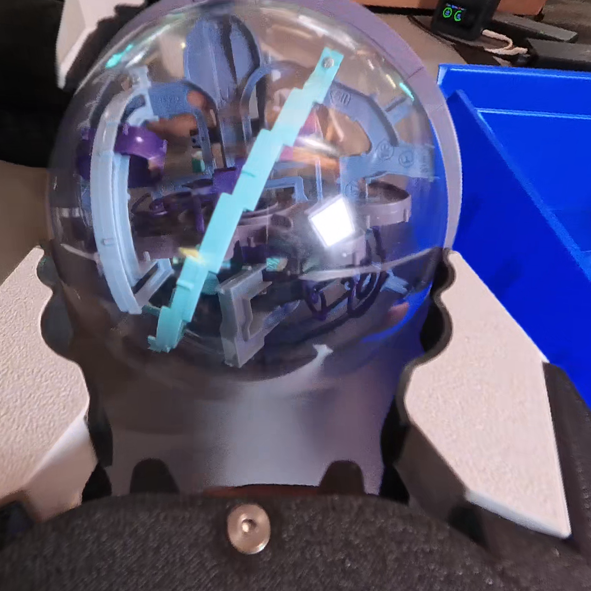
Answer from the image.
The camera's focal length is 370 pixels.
Q1. Distance of the spot at (180,154) from the lens (centimeters)? Number only.
A1. 10.4

Q2. What's the range from the camera to the spot at (156,183) (centimeters)? Number only.
A2. 10.4

Q3. i need the depth for the spot at (383,72)
Answer in centimeters. Number only.
A3. 11.0

Q4. From where this photo was taken, how far away is the spot at (114,350) (centimeters)? Number only.
A4. 12.1

Q5. Tell me how far into the scene the spot at (30,36) sits, measured from the camera. Answer in centimeters. Number only.
A5. 26.2

Q6. Estimate depth: the spot at (177,158). Answer in centimeters. Number only.
A6. 10.4

Q7. Give the depth of the spot at (515,456) relative to the camera. Answer in centimeters. Number only.
A7. 6.9

